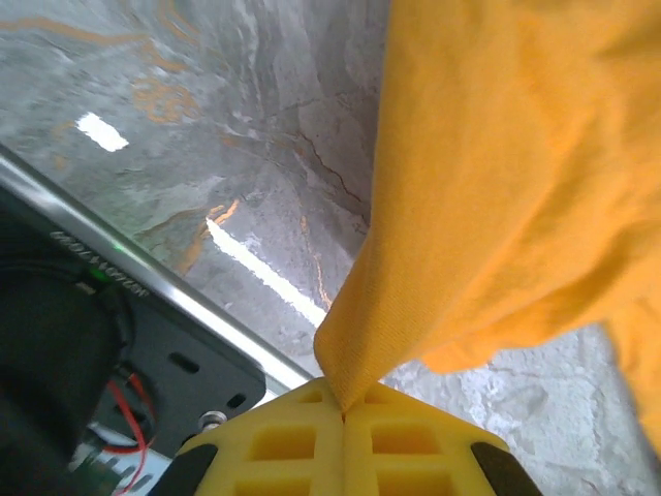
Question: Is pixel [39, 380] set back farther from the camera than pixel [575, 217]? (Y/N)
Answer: N

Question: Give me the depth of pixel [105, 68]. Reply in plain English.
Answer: The depth at pixel [105, 68] is 144 mm.

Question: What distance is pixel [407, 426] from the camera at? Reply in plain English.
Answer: The depth of pixel [407, 426] is 70 mm.

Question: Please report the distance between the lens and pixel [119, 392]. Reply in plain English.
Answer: The range from the camera to pixel [119, 392] is 194 mm.

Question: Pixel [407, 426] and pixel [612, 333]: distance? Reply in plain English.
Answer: Straight-line distance, pixel [407, 426] to pixel [612, 333]: 235 mm.

